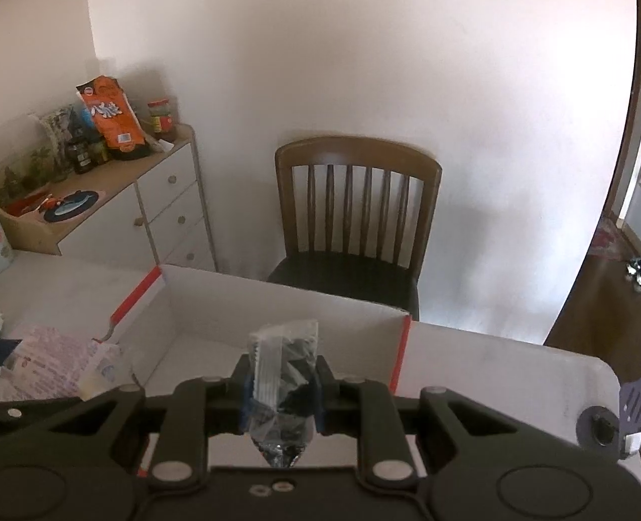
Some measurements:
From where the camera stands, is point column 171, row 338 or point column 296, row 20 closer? point column 171, row 338
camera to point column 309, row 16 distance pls 743 millimetres
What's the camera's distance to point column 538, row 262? 975 millimetres
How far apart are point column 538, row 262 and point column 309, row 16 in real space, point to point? 894 millimetres
